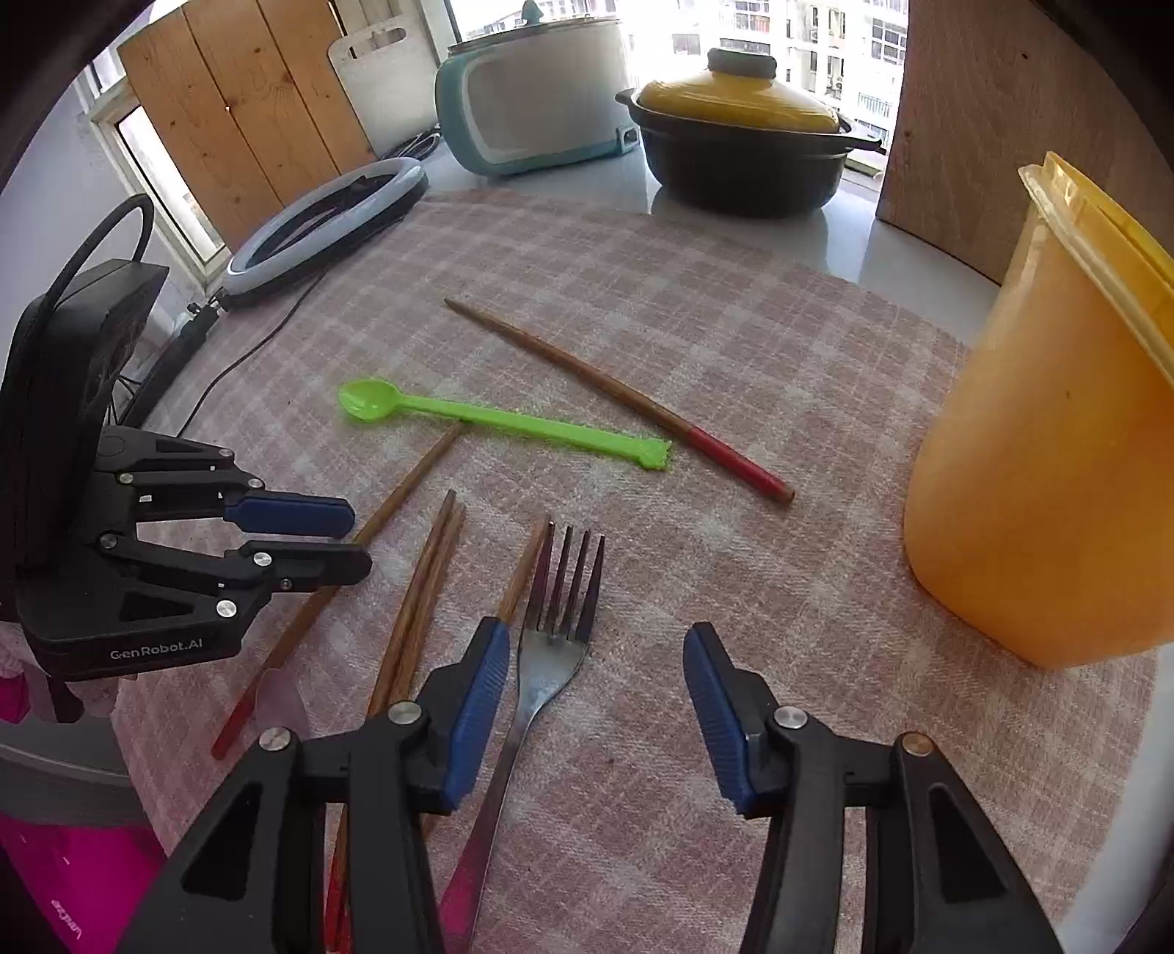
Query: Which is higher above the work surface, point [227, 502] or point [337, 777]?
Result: It's point [337, 777].
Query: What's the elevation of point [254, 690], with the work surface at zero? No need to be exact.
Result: It's 0 cm up.
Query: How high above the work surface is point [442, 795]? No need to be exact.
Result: Its height is 8 cm.
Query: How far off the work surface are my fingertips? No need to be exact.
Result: The tips are 2 cm up.
